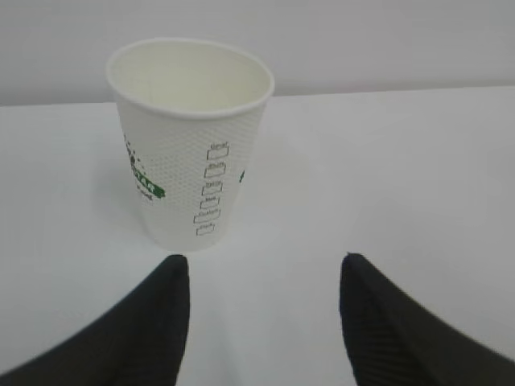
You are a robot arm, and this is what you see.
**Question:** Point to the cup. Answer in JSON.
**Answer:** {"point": [189, 141]}

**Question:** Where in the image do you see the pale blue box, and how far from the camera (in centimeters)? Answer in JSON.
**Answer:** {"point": null, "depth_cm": null}

